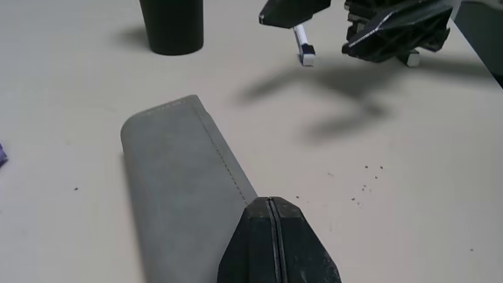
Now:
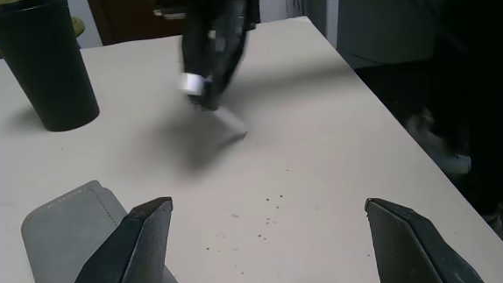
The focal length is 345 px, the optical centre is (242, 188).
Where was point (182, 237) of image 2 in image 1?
[270, 181]
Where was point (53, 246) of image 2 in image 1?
[150, 151]
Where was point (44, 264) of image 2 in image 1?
[140, 165]
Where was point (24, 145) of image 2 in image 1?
[128, 61]
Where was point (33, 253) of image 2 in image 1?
[130, 153]
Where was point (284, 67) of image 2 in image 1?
hidden
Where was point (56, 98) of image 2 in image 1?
[169, 20]
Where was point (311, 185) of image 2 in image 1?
[417, 167]
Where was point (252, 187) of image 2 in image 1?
[351, 153]
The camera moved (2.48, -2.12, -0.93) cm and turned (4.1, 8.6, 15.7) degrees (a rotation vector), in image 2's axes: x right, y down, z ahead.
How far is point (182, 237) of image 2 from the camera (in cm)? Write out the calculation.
Same point in image 1: (270, 181)
Lens distortion: small
With the camera's turn undone = (270, 181) rotated by (-4.1, -8.6, -15.7) degrees = (219, 205)
Disparity in x = 219 - 182 = 37 px
Pixels from centre = 219 - 242 = -23 px
Depth = (focal length · move right - pixels from centre · move ahead) / disparity = (345 · 2.48 - (-23) · (-0.93)) / 37 = (855.6 - 21.39) / 37 = 834.21 / 37 = 22.5 cm
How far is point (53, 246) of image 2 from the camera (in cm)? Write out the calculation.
Same point in image 1: (150, 151)
Lens distortion: small
With the camera's turn undone = (150, 151) rotated by (-4.1, -8.6, -15.7) degrees = (89, 209)
Disparity in y = 209 - 246 = -37 px
Pixels from centre = 209 - 188 = 21 px
Depth = (focal length · move down - pixels from centre · move ahead) / disparity = (345 · (-2.12) - 21 · (-0.93)) / (-37) = (-731.4 - (-19.53)) / (-37) = -711.87 / (-37) = 19.2 cm
